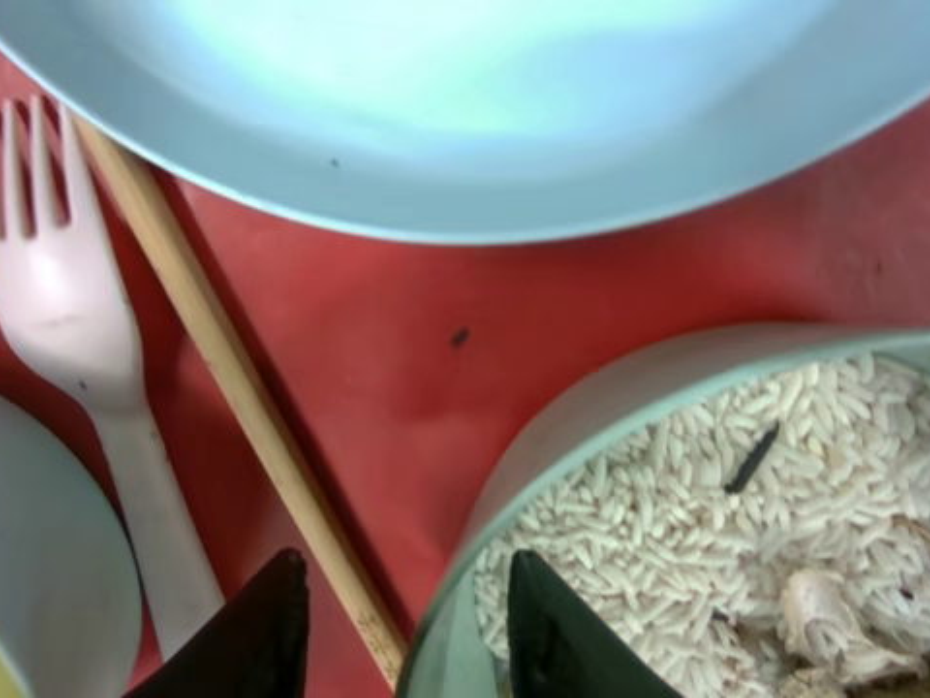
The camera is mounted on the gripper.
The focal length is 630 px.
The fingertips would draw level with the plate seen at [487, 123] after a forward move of 33 mm.
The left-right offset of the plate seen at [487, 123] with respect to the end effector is 13 mm to the right.
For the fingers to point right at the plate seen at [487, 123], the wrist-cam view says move up.
